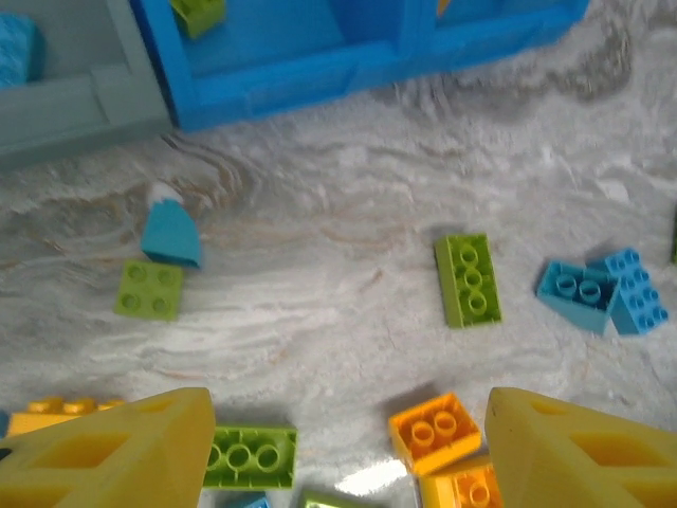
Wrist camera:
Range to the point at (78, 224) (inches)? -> Looks like 9.9 in.
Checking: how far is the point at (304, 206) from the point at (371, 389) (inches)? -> My estimate is 5.2 in.
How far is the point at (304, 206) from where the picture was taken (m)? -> That's 0.287 m.
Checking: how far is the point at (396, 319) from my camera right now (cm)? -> Depth: 28.7 cm.
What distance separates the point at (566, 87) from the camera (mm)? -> About 367 mm.
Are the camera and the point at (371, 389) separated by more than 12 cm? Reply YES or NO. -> YES
